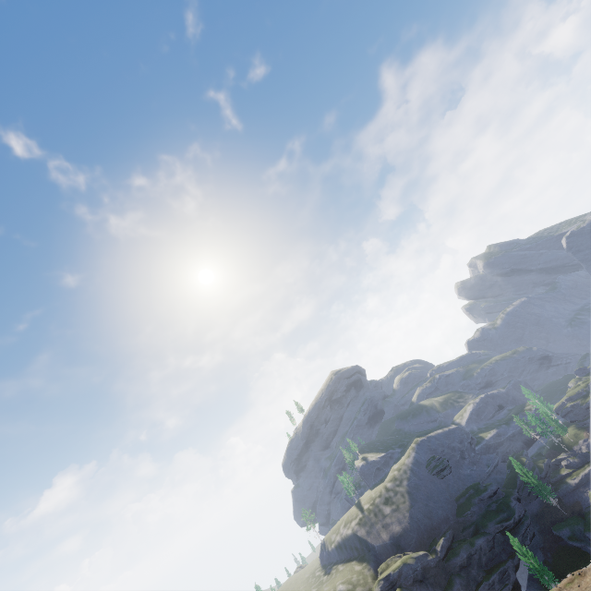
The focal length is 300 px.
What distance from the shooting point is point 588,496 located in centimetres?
7375

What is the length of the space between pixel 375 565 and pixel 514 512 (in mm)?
37973

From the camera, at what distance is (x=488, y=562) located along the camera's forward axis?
69.9 m

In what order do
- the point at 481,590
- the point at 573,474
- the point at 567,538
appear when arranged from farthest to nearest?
the point at 573,474, the point at 567,538, the point at 481,590

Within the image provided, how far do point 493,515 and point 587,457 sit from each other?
102 feet

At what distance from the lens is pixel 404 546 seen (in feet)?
255

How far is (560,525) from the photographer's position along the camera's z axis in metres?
72.2

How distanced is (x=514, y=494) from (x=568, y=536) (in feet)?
37.4

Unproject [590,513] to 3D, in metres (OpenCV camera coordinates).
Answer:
(69.70, 51.60, 69.81)

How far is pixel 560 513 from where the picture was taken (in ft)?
246

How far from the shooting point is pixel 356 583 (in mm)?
75125

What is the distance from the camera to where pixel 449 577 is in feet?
228

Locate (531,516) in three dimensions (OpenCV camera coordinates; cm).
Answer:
(6333, 5936, 7931)

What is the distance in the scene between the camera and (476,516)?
7800 cm

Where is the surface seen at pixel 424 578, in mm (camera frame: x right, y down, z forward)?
(29753, 65371, 68250)

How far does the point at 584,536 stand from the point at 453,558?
1177 inches

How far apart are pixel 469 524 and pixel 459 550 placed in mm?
9789

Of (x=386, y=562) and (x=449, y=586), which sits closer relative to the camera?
(x=449, y=586)

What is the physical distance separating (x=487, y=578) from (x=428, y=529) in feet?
48.5

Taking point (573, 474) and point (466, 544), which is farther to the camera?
point (573, 474)

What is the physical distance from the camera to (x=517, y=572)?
70.9 metres

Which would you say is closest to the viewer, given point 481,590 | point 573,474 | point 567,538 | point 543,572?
point 543,572

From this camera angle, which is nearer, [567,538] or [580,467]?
[567,538]
